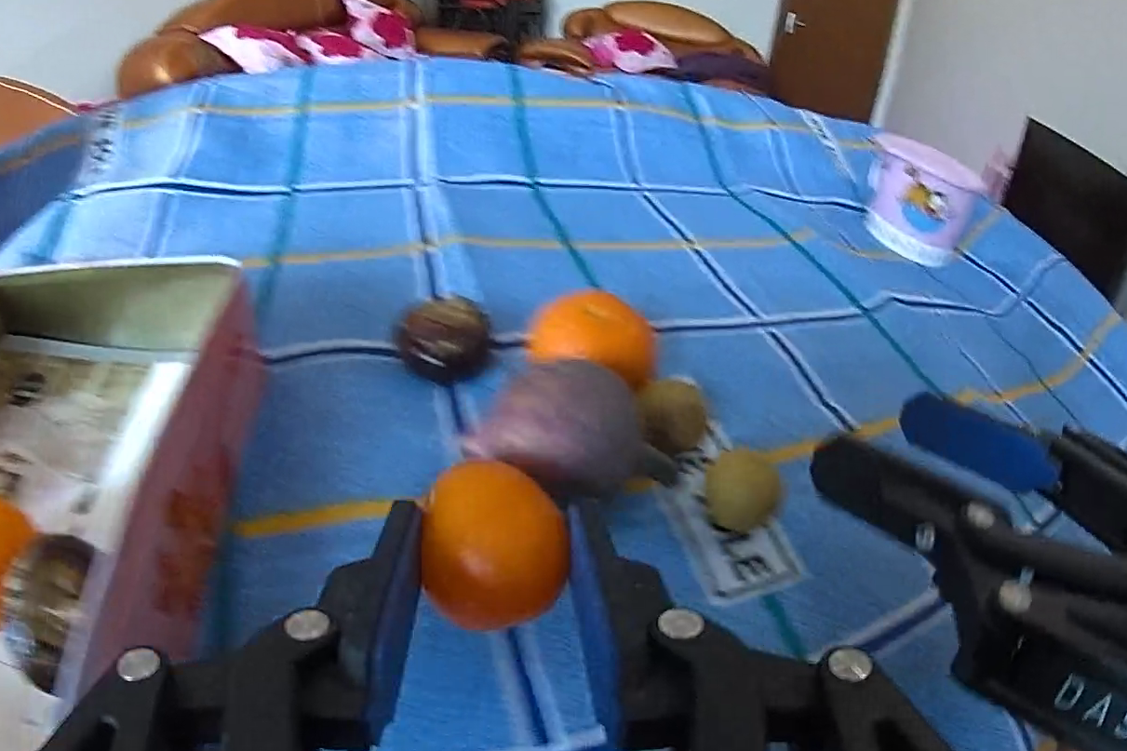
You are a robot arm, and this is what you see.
Which would be the incorrect pick if the instruction was 'take the one on the right in this view', the small green fruit at pixel (745, 490) or the purple-brown fruit at pixel (565, 423)? -> The purple-brown fruit.
Printed on a clear overhead transparency and flipped over, which side of the purple-brown fruit at pixel (565, 423) would the small green fruit at pixel (745, 490) show up on, left or right? -> Left.
Sliding a ruler held flat across the picture from its bottom edge upward, which of the dark wrinkled fruit at pixel (441, 339) or the small green fruit at pixel (745, 490) does the ruler reach first? -> The small green fruit.
